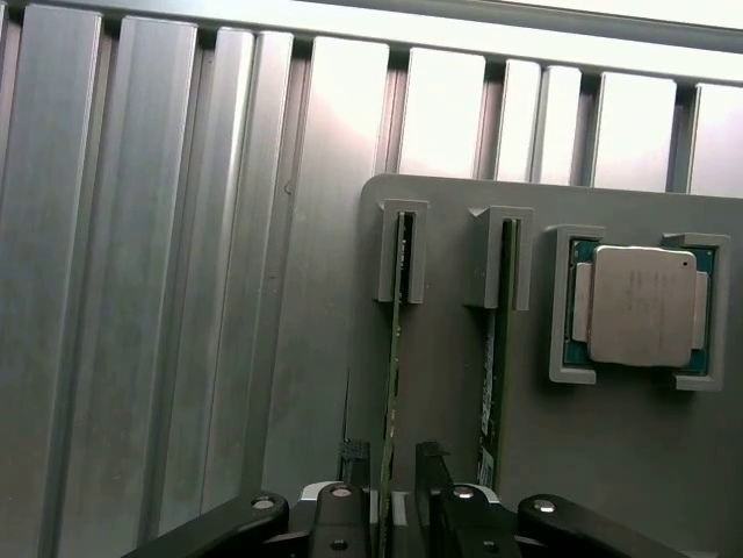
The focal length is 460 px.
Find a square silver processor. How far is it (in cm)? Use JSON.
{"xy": [643, 297], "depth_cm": 16.4}
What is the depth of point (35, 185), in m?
0.183
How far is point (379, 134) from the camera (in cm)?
18.5
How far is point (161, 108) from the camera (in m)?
0.184
